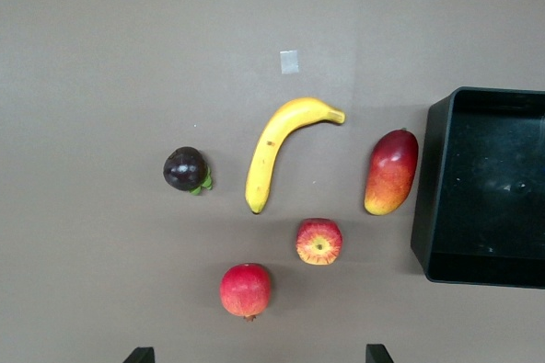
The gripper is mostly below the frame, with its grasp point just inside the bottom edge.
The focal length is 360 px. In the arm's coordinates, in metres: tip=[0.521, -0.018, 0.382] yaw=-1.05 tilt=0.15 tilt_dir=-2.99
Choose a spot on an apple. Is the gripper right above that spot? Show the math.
Apple: pixel (318, 241)
Where the gripper would land: (292, 201)
Error right in the image ≈ 0.038 m
Error up in the image ≈ -0.045 m
Image right, in the arm's axes = (cos(yaw), sin(yaw)) = (cos(-1.05), sin(-1.05)) = (0.498, -0.867)
Image up, in the arm's axes = (-sin(yaw), cos(yaw)) = (0.867, 0.498)
Move = error right × image right + error up × image up = 0.038 × (0.498, -0.867) + (-0.045) × (0.867, 0.498) = (-0.020, -0.055) m
Goal = tip + move = (0.521, -0.018) + (-0.020, -0.055) = (0.501, -0.073) m
Distance to move = √((-0.020)² + (-0.055)²) = 0.059 m
Lined up (within 0.02 m)? 0.059 ≥ 0.02, so no
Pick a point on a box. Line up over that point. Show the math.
Box: pixel (428, 178)
Where the gripper would land: (292, 201)
Error right in the image ≈ 0.184 m
Error up in the image ≈ 0.039 m
Image right, in the arm's axes = (cos(yaw), sin(yaw)) = (cos(-1.05), sin(-1.05)) = (0.498, -0.867)
Image up, in the arm's axes = (-sin(yaw), cos(yaw)) = (0.867, 0.498)
Move = error right × image right + error up × image up = 0.184 × (0.498, -0.867) + 0.039 × (0.867, 0.498) = (0.125, -0.140) m
Goal = tip + move = (0.521, -0.018) + (0.125, -0.140) = (0.646, -0.158) m
Distance to move = √(0.125² + (-0.140)²) = 0.188 m
Lined up already (within 0.02 m)? 0.188 ≥ 0.02, so no
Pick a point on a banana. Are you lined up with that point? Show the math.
Banana: pixel (273, 146)
Where the gripper would land: (292, 201)
Error right in the image ≈ -0.023 m
Error up in the image ≈ 0.084 m
Image right, in the arm's axes = (cos(yaw), sin(yaw)) = (cos(-1.05), sin(-1.05)) = (0.498, -0.867)
Image up, in the arm's axes = (-sin(yaw), cos(yaw)) = (0.867, 0.498)
Move = error right × image right + error up × image up = -0.023 × (0.498, -0.867) + 0.084 × (0.867, 0.498) = (0.061, 0.062) m
Goal = tip + move = (0.521, -0.018) + (0.061, 0.062) = (0.582, 0.044) m
Distance to move = √(0.061² + 0.062²) = 0.087 m
Lined up (within 0.02 m)? 0.087 ≥ 0.02, so no
